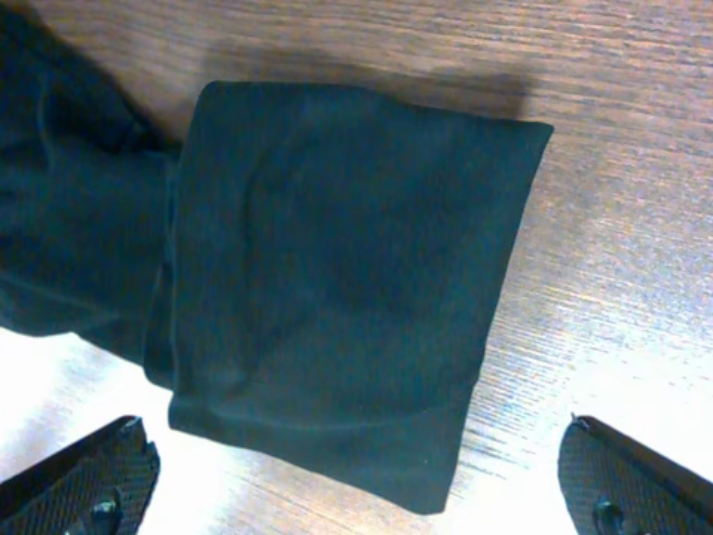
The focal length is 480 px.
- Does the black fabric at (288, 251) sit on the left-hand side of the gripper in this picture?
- Yes
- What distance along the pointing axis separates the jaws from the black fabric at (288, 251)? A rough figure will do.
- 0.14 m
